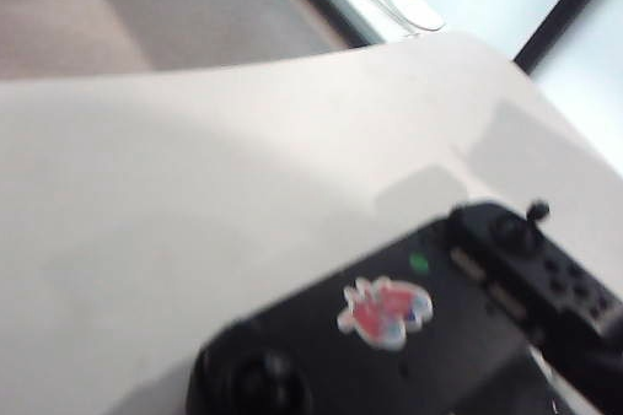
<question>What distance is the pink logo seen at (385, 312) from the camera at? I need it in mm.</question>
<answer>About 254 millimetres.</answer>
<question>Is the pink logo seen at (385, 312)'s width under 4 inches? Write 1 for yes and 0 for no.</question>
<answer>1</answer>
